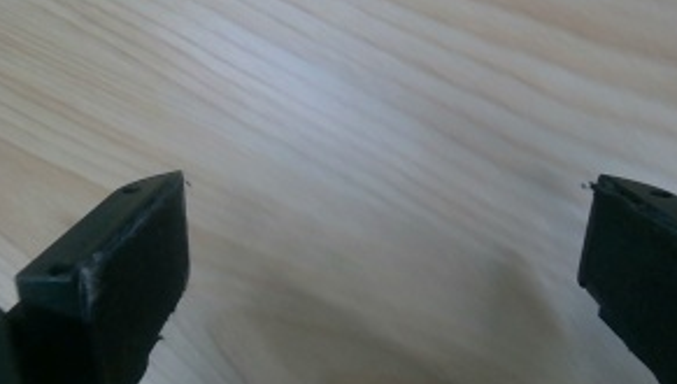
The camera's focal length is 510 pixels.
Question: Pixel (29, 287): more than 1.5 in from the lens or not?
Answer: Yes

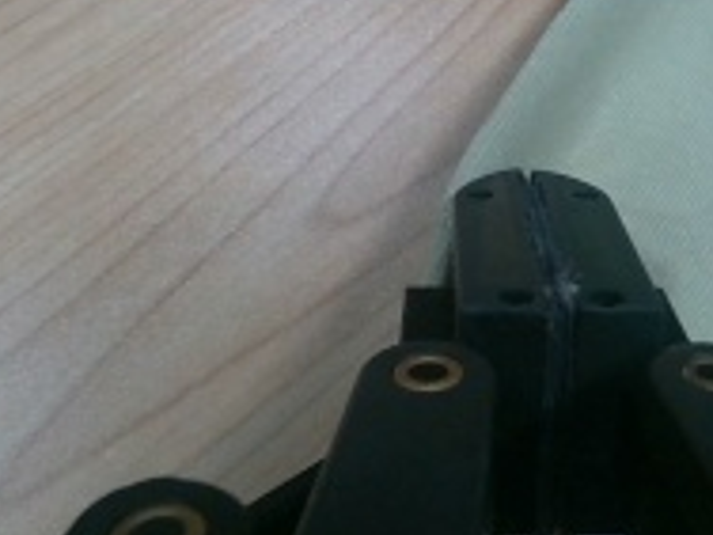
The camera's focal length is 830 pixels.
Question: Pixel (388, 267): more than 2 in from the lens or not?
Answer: Yes

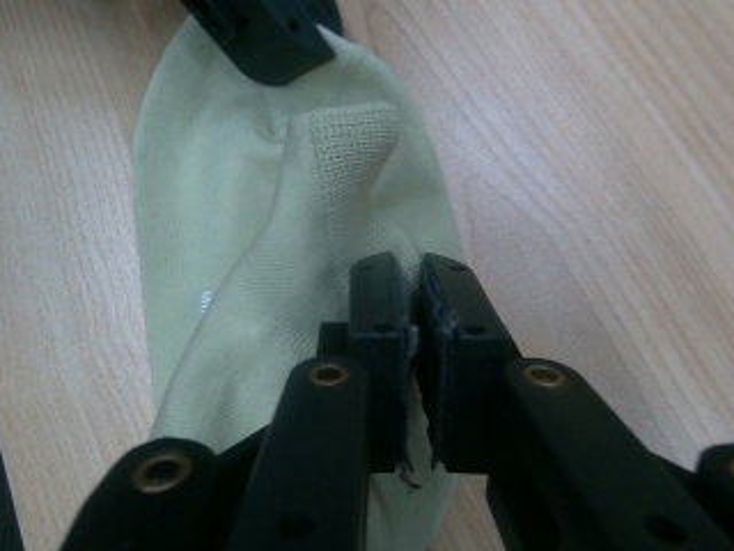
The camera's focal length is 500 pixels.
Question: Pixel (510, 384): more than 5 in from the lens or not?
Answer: No

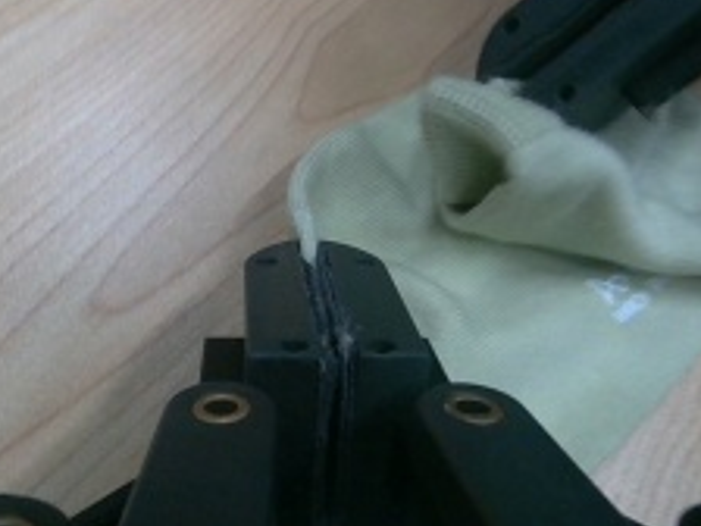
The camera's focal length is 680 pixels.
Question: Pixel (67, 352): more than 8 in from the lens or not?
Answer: No

